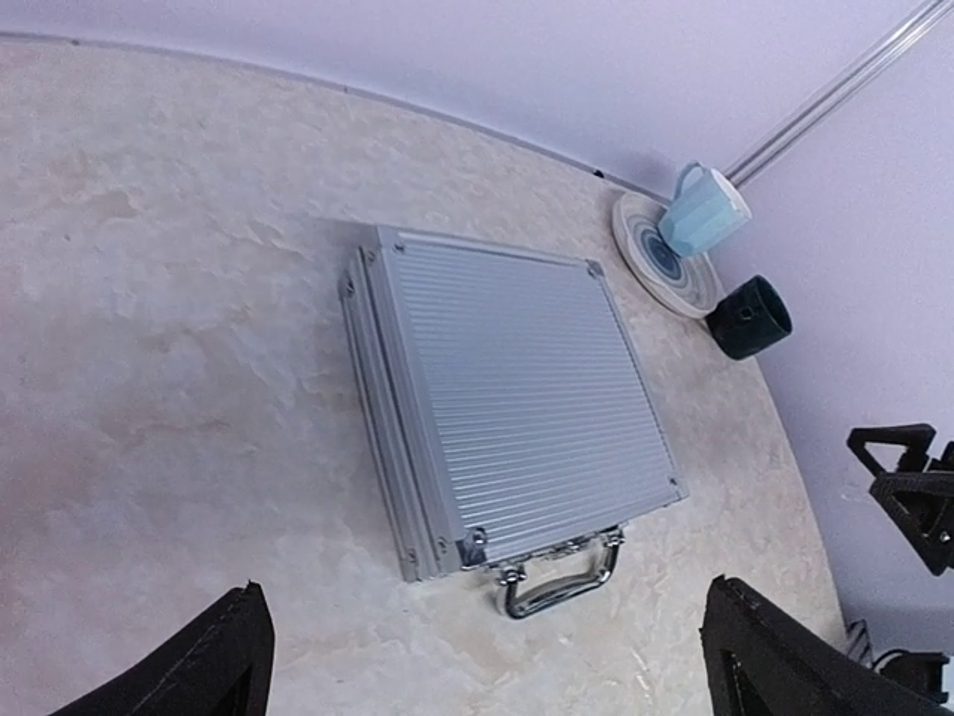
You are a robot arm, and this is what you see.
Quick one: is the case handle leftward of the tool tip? no
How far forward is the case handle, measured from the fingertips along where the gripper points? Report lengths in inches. 6.3 inches in the pointing direction.
